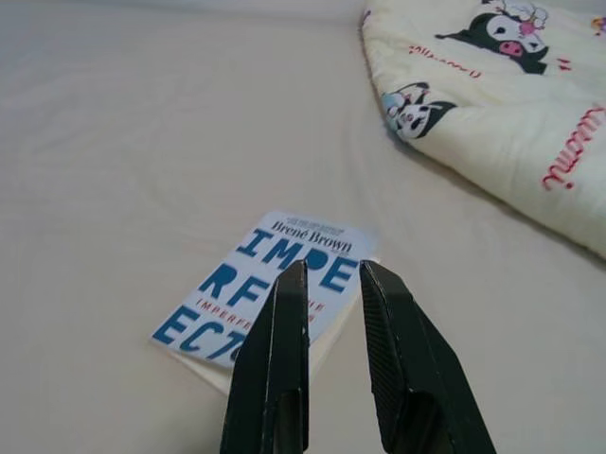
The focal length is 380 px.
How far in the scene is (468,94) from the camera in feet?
1.914

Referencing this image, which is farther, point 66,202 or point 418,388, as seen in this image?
point 66,202

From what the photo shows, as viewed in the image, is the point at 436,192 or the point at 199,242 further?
the point at 436,192

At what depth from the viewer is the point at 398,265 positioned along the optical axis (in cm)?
43.1

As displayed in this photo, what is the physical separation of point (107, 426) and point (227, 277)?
15.8cm

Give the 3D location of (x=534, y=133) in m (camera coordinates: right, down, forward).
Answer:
(0.282, -0.109, 0.471)

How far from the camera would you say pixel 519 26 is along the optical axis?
30.37 inches

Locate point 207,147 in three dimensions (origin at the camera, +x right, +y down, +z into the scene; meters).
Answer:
(-0.135, -0.106, 0.540)

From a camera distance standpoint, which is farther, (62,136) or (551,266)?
(62,136)

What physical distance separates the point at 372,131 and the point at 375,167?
0.087 m

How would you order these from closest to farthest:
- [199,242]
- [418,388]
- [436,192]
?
[418,388], [199,242], [436,192]

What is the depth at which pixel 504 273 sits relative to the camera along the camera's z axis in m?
0.434

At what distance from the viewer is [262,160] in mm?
531

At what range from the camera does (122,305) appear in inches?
14.66

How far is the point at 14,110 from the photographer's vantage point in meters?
0.554

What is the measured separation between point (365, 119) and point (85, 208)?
1.374 ft

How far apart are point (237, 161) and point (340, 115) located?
197 mm

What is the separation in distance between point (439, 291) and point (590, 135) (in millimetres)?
270

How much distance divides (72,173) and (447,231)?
47.2 centimetres

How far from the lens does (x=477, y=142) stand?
19.12 inches

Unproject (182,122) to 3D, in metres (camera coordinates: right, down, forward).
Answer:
(-0.182, -0.149, 0.573)

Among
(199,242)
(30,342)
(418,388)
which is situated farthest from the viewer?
(199,242)

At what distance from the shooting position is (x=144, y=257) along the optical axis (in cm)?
40.9
